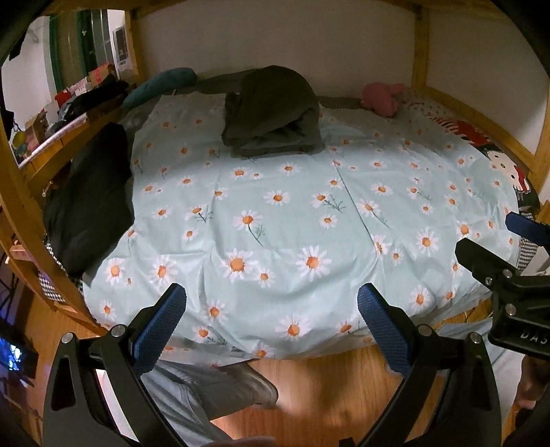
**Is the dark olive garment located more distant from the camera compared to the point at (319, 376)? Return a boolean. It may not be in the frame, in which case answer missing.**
false

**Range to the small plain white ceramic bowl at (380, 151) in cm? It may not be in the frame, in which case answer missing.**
missing

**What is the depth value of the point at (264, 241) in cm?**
40.2cm

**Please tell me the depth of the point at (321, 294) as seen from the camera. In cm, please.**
36.6cm

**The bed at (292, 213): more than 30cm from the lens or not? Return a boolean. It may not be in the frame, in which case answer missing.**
true

